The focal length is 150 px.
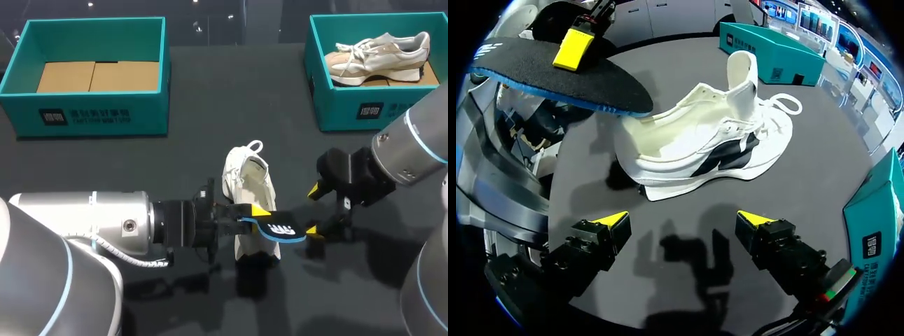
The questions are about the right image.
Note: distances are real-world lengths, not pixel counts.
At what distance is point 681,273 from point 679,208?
98 millimetres

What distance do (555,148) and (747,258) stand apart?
3.136ft

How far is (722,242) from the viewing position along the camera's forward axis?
0.178 meters

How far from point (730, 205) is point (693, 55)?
56.9cm

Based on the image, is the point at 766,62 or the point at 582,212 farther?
the point at 766,62

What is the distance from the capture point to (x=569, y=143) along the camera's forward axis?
0.308 metres

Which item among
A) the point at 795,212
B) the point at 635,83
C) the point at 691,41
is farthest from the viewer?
the point at 691,41

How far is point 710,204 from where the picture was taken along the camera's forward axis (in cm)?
20.8

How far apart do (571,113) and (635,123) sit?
1.359 ft

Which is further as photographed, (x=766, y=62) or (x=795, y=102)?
(x=766, y=62)

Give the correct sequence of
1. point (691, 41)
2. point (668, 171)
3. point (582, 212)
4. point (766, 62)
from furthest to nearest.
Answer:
point (691, 41), point (766, 62), point (582, 212), point (668, 171)

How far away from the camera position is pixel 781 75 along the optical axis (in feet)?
1.064

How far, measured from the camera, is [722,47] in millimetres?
507

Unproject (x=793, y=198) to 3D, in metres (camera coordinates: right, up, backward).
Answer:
(0.185, -0.061, -0.193)

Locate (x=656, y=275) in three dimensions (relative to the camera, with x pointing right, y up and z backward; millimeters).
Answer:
(-38, -160, -160)

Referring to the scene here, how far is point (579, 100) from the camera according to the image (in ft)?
0.203

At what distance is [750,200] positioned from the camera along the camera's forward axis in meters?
0.203

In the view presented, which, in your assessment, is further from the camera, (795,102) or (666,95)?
(666,95)

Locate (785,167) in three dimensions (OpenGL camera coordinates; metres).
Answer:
(0.184, -0.012, -0.221)

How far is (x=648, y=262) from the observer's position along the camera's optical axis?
17.1 centimetres

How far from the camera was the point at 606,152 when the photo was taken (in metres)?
0.276

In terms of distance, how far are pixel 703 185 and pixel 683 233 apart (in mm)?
79

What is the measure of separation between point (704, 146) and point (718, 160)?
0.121 feet
